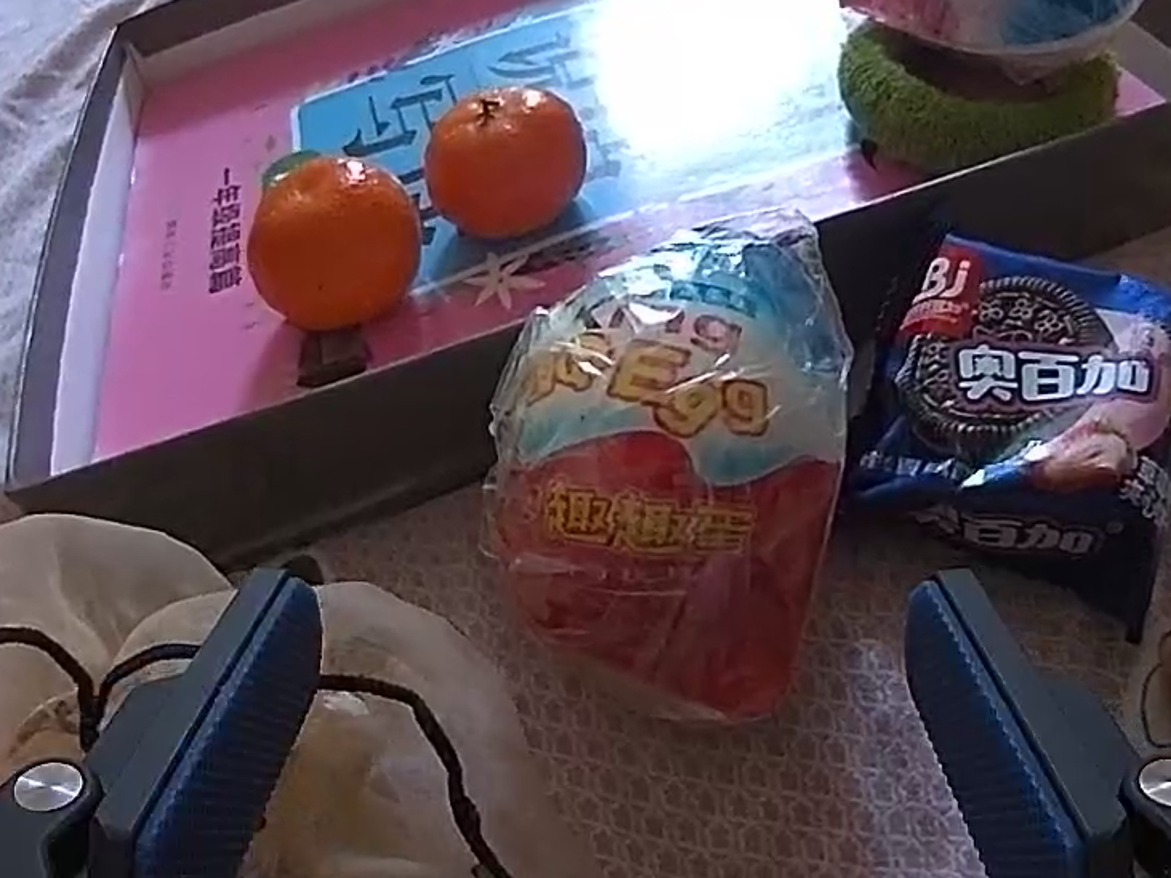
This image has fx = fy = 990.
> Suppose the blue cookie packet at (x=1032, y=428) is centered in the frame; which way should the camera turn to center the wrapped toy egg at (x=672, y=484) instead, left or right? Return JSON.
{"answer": "left"}
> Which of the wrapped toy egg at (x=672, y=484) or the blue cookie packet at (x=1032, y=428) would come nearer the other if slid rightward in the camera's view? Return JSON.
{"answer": "the wrapped toy egg"}
